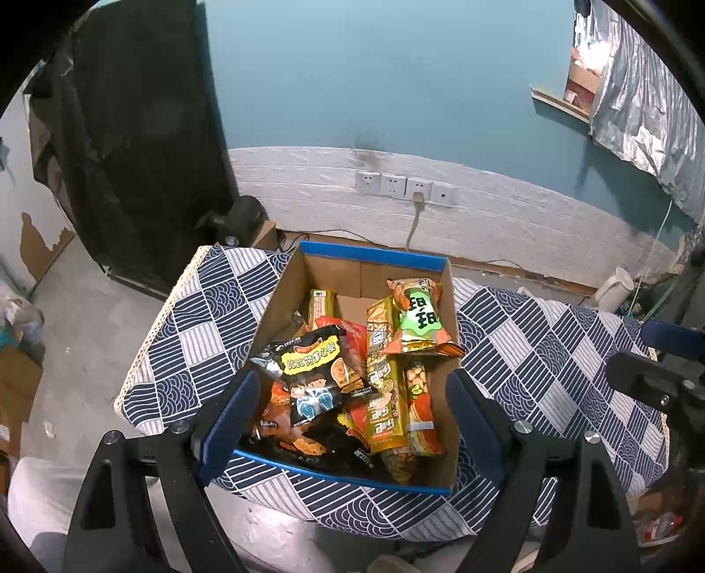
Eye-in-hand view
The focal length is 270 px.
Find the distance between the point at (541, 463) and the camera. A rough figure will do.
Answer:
Along the camera's viewing axis, the point at (541, 463) is 5 cm out.
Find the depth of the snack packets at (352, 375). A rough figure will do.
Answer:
Relative to the camera, the snack packets at (352, 375) sits at a depth of 25 cm.
